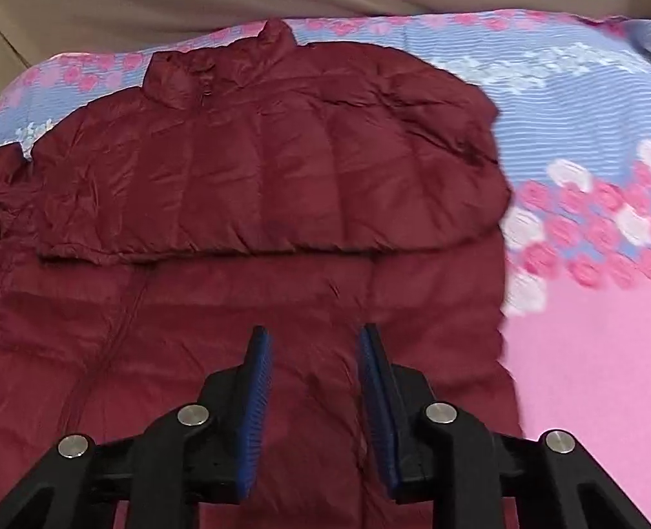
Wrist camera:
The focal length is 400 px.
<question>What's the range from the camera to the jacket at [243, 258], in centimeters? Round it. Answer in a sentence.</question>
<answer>The estimated depth of the jacket at [243, 258] from the camera is 27 centimeters.</answer>
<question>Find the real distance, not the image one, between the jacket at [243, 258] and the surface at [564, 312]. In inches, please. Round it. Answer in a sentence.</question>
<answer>The actual distance between the jacket at [243, 258] and the surface at [564, 312] is close to 9 inches.</answer>
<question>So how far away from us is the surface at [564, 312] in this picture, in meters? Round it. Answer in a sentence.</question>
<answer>Looking through the camera, the surface at [564, 312] is about 0.23 meters away.</answer>
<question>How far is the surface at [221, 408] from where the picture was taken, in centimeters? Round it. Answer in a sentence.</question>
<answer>Seen from the camera, the surface at [221, 408] lies at a depth of 8 centimeters.</answer>
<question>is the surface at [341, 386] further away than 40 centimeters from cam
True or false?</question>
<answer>False</answer>
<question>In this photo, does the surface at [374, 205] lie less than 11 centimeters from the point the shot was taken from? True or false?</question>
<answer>False</answer>
